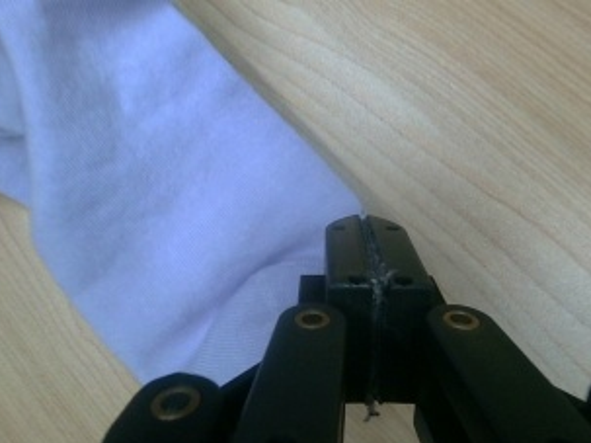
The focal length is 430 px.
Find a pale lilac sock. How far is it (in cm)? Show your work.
Location: (149, 196)
Edge pixels: (31, 224), (221, 59)
Span in pixels = sqrt((221 - 31)^2 + (224 - 59)^2) = 252 px
Actual span: about 8.7 cm
Depth = focal length * actual span / span in pixels = 430 * 8.7 / 252 = 14.8 cm
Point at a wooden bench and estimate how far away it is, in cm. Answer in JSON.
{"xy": [539, 147], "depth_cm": 15.2}
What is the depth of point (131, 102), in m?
0.151
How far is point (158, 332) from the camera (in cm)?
13.5
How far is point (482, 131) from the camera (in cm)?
15.4
